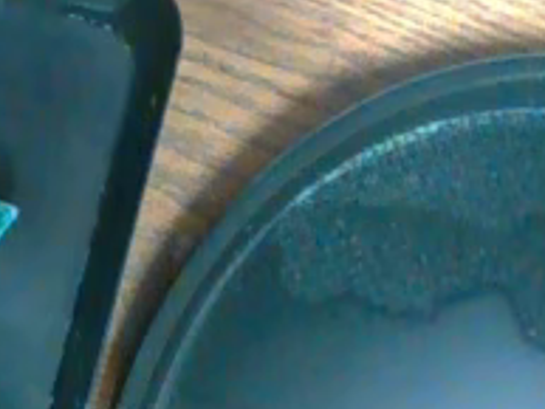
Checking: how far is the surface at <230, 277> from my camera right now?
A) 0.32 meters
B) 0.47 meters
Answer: A) 0.32 meters
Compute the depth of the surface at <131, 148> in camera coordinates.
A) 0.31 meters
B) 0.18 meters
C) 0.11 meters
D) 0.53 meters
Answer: A) 0.31 meters
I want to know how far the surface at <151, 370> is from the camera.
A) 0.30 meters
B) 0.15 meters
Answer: A) 0.30 meters
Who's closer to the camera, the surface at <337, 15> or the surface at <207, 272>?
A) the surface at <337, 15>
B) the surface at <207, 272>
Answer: B) the surface at <207, 272>
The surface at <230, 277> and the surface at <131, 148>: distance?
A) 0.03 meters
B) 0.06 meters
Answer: B) 0.06 meters
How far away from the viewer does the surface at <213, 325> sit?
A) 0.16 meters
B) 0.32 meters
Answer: B) 0.32 meters
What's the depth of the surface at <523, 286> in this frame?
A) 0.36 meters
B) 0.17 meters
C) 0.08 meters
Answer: A) 0.36 meters
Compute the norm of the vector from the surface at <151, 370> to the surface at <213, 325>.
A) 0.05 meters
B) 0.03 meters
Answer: B) 0.03 meters
